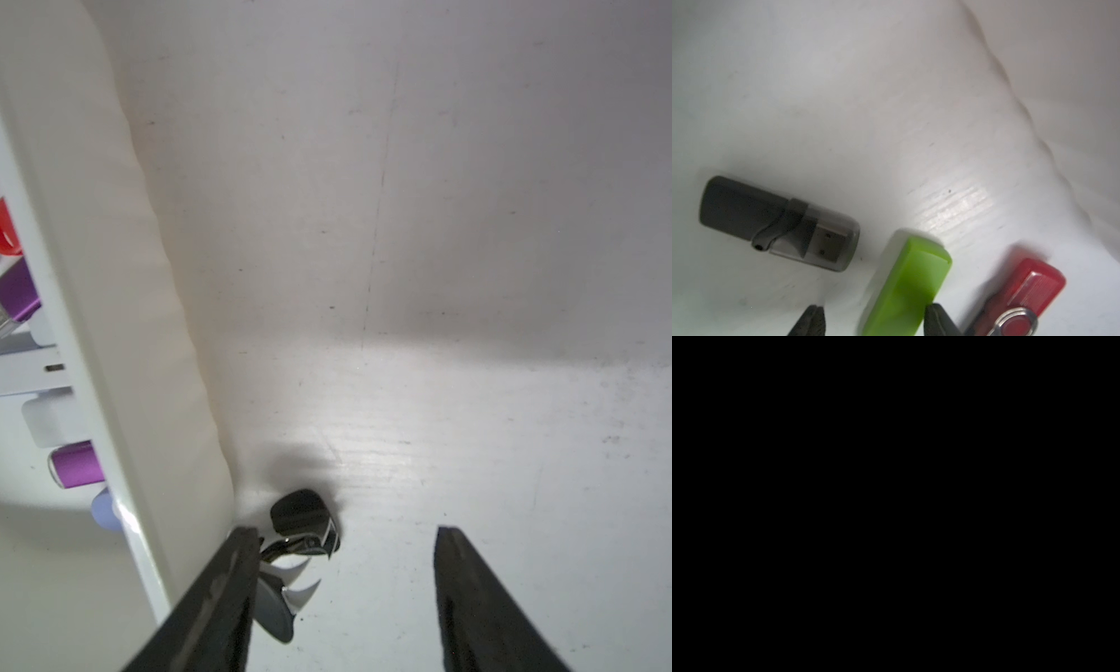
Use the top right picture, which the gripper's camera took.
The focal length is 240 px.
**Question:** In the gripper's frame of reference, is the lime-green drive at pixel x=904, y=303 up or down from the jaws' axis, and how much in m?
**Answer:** up by 0.005

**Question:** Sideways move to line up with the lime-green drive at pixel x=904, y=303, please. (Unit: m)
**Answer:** right by 0.010

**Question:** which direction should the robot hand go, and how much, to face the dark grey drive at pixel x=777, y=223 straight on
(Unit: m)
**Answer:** left by 0.035, up by 0.039

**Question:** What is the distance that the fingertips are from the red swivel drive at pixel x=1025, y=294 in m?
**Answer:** 0.060

